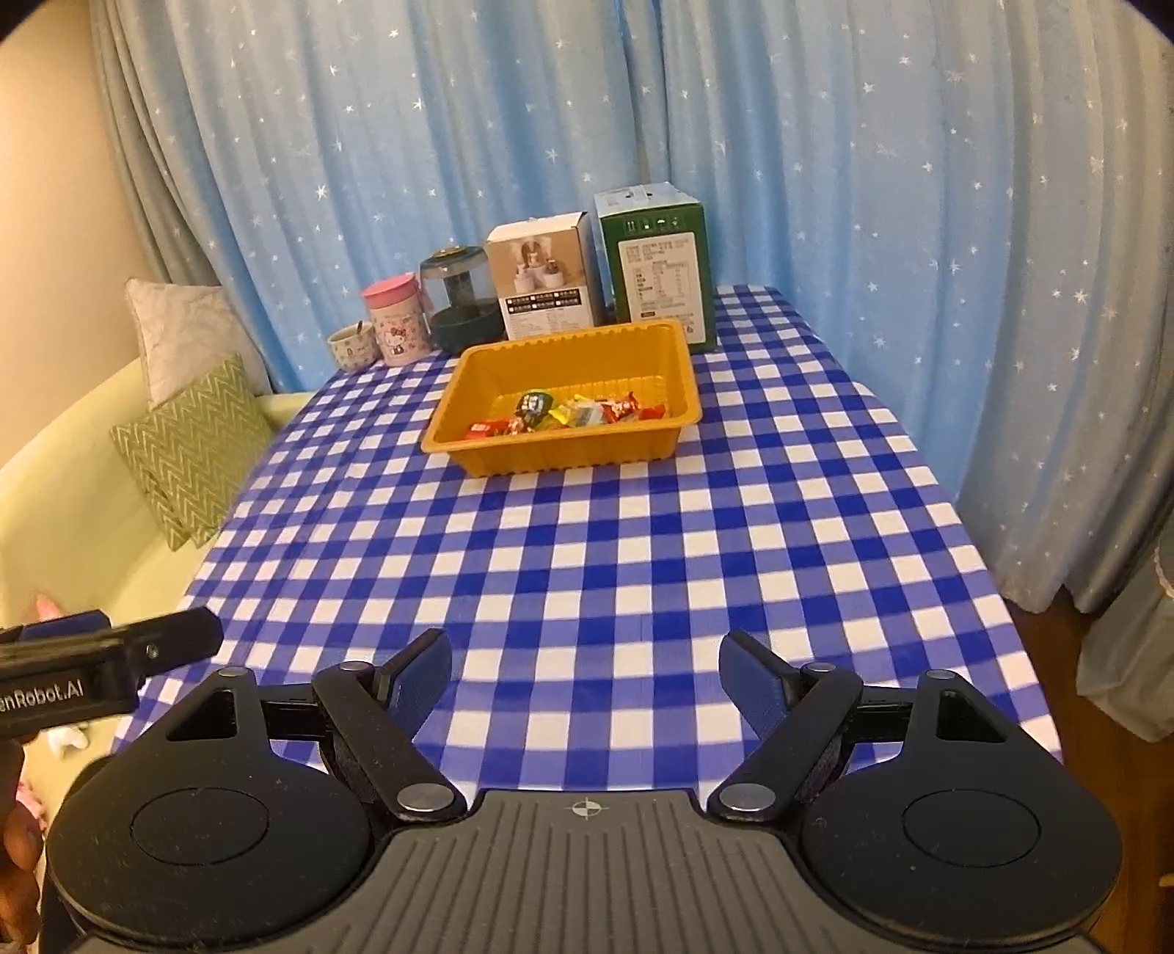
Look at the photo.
Input: How wide is the orange plastic tray from the gripper's point of view? Report lengths in cm.
Output: 27.5 centimeters
Input: Which of the green carton and the white box is the camera farther from?
Output: the white box
